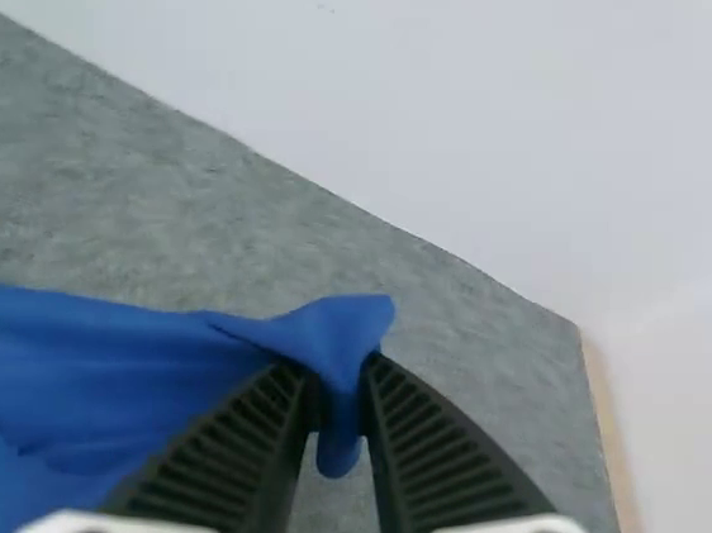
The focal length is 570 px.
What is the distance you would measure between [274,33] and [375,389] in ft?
1.04

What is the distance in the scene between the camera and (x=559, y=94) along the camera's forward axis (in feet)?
1.28

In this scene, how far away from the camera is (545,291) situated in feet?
1.79

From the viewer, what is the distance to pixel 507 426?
44.1 cm

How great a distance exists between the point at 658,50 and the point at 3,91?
0.40 m

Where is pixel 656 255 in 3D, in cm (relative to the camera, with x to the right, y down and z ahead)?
(27.1, -1.0, 50.4)

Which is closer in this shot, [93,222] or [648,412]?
[93,222]

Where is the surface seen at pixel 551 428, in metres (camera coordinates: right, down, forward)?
(0.161, 0.134, 0.469)

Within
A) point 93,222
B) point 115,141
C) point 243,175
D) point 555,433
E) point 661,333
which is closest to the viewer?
point 93,222

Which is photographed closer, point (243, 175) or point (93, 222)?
point (93, 222)

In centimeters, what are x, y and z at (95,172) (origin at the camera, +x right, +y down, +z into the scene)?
(-15.6, -5.7, 35.2)

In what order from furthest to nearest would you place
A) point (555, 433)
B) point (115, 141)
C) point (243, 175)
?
point (555, 433) → point (243, 175) → point (115, 141)

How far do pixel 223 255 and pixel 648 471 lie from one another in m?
0.40

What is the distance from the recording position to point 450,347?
0.45 m

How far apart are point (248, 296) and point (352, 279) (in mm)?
89

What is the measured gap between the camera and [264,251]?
0.39m

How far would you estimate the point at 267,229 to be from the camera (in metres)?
0.41

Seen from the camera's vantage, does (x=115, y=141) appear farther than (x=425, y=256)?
No

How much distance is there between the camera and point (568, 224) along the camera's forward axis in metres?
0.49

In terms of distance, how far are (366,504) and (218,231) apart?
19.4cm

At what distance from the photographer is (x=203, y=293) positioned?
351mm

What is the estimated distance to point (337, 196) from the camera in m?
0.47

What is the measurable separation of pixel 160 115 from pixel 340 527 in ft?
0.96
